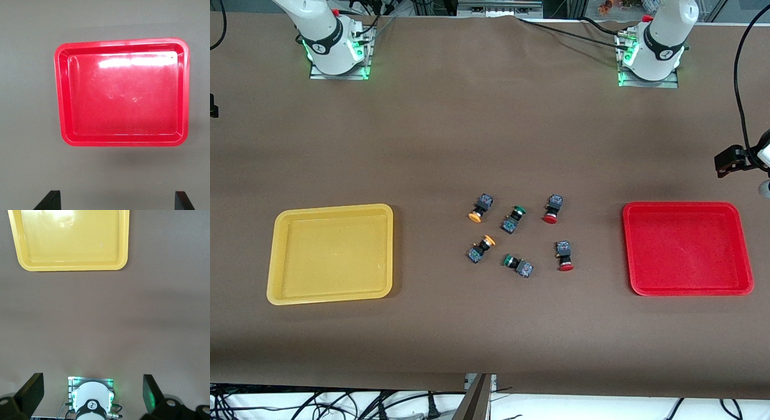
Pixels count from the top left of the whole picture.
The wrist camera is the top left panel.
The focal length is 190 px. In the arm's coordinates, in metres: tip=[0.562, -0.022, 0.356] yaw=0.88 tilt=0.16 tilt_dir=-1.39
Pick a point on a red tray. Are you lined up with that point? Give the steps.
Red tray: at (121, 93)
Spot straight below the gripper: (140, 116)
Gap right in the picture ≈ -0.050 m
Gap up in the picture ≈ 0.064 m
Picture right, in the arm's axes = (cos(yaw), sin(yaw)) = (cos(0.88), sin(0.88)) = (0.637, 0.771)
Picture up, in the arm's axes = (-sin(yaw), cos(yaw)) = (-0.771, 0.637)
Move = gap right · picture right + gap up · picture up = -0.050 · (0.637, 0.771) + 0.064 · (-0.771, 0.637) = (-0.081, 0.002) m
New position = tip + move = (0.562, -0.022) + (-0.081, 0.002) = (0.481, -0.020) m
Length of the move = √((-0.081)² + 0.002²) = 0.081 m
Lined up (within 0.02 m)? 0.081 ≥ 0.02, so no
